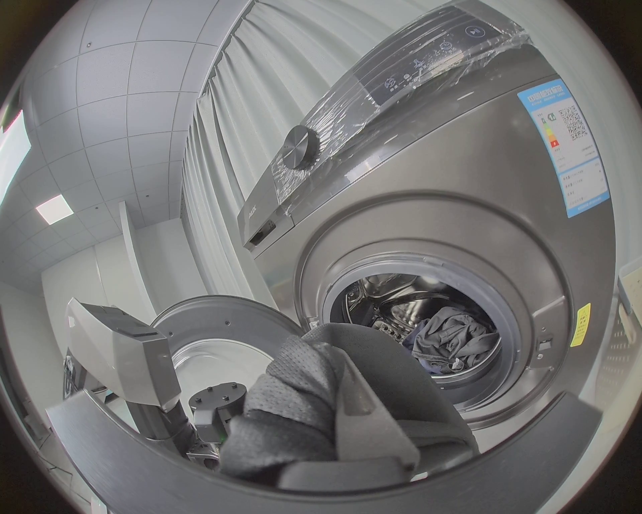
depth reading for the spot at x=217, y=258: 163.5 cm.
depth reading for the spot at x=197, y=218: 177.4 cm.
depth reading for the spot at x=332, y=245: 25.3 cm.
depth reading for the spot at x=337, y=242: 24.5 cm.
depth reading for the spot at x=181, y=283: 254.7 cm.
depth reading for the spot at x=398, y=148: 14.2 cm.
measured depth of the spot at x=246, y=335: 31.4 cm.
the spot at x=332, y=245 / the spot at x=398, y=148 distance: 15.3 cm.
